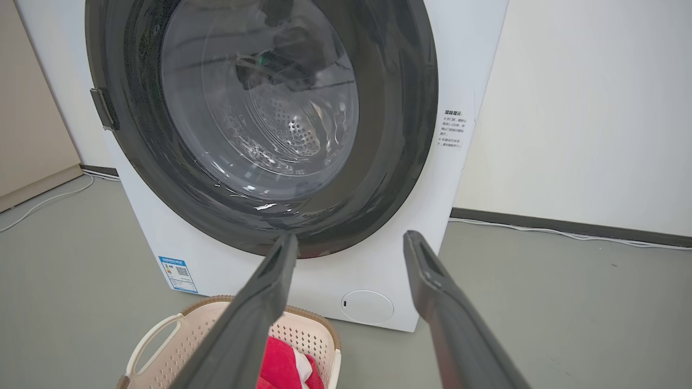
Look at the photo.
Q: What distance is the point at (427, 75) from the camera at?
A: 28.0 cm
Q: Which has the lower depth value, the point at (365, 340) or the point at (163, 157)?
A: The point at (163, 157)
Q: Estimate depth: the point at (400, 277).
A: 49.3 cm
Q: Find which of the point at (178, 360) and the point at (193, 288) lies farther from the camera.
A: The point at (193, 288)
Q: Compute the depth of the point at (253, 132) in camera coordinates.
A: 44.1 cm
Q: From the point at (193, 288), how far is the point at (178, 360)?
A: 22.4 cm
